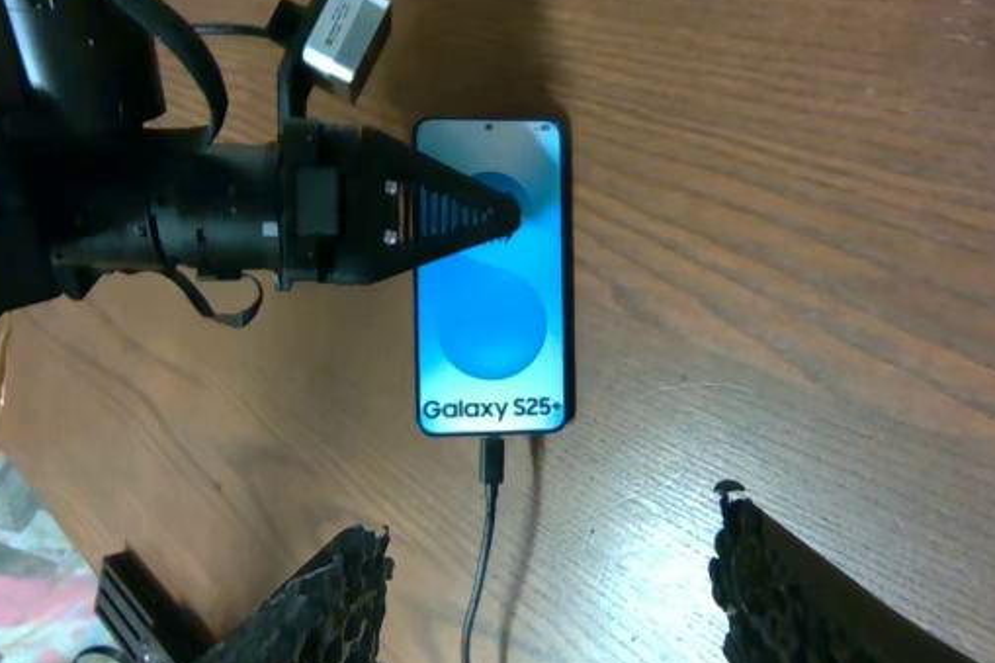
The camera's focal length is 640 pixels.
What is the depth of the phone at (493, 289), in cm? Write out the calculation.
Actual span ≈ 15.9 cm
Edges: (490, 119), (496, 434)
Span in pixels = sqrt((496 - 490)^2 + (434 - 119)^2) = 315 px
Distance = focal length * actual span / span in pixels = 640 * 15.9 / 315 = 32.3 cm
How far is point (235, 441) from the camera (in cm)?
49.6
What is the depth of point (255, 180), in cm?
25.7
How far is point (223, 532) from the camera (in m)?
0.51
